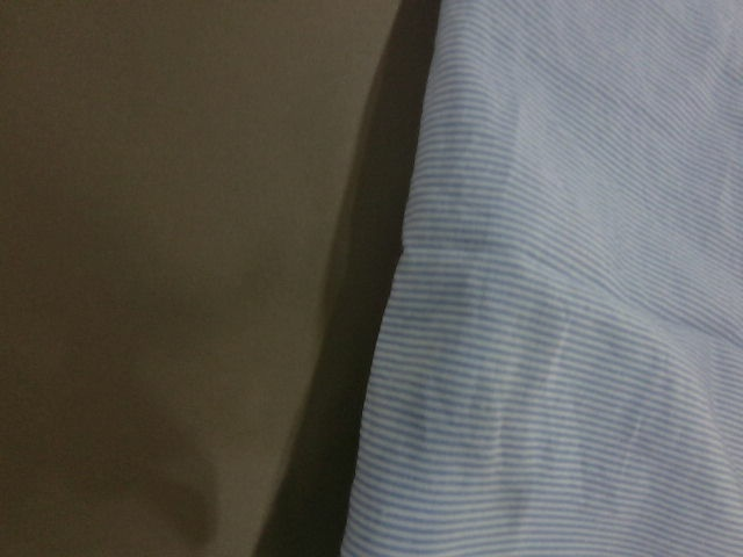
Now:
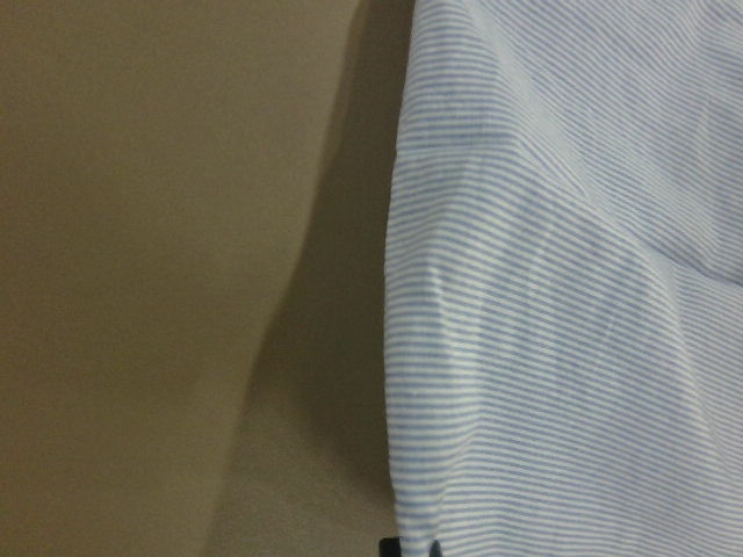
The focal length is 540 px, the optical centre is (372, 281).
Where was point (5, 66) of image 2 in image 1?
out of view
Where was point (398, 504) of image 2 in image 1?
out of view
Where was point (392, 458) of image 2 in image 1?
out of view
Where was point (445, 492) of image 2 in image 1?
out of view
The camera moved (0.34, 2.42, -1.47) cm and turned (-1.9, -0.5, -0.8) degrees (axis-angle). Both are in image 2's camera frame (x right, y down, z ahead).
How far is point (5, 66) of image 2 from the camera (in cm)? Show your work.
Same point in image 1: out of view, so can't triangulate
Estimated depth ~ 14.3 cm
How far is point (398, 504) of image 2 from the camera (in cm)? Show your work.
Same point in image 1: out of view, so can't triangulate
Estimated depth ~ 15.1 cm
